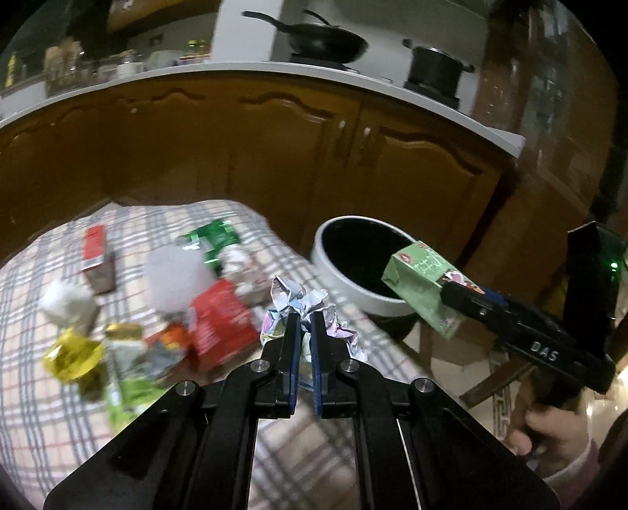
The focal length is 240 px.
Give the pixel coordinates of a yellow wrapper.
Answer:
[72,353]

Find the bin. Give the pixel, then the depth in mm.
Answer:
(337, 279), 297 mm

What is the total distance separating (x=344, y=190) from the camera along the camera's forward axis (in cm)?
70.3

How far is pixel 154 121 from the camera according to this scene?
0.755 metres

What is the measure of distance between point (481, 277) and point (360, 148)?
22.09 inches

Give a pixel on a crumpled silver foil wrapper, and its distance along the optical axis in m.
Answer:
[300,300], 0.136 m

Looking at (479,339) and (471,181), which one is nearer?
(471,181)

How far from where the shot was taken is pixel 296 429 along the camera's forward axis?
0.164 m

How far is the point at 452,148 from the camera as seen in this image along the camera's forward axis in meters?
0.518

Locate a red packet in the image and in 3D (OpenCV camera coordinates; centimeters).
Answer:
[219, 318], at (-7.1, 5.1, 19.6)

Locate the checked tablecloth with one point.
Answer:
[47,400]

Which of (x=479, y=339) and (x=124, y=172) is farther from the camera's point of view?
(x=124, y=172)

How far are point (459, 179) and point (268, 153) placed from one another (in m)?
0.583

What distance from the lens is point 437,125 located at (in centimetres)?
49.8

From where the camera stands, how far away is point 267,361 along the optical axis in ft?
0.264

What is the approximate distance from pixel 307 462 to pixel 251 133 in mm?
799

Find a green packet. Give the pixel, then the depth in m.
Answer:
(214,235), 0.298 m

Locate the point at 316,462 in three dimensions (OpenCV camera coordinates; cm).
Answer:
(1.1, 16.8, 14.7)

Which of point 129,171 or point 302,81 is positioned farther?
point 129,171

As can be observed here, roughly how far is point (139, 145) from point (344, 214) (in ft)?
3.172

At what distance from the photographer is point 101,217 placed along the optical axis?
413 millimetres

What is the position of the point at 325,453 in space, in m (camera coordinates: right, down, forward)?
(0.020, 0.165, 0.155)

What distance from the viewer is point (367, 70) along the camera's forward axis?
855 millimetres
